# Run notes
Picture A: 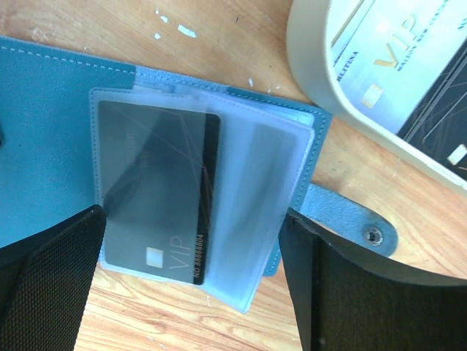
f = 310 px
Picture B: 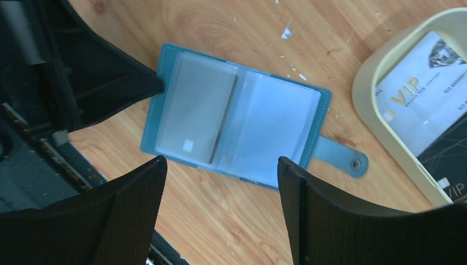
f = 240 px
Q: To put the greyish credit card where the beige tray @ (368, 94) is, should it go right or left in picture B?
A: right
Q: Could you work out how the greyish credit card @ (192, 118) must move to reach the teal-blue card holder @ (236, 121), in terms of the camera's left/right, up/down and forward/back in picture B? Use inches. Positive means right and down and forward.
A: [1.6, 0.1, 0.0]
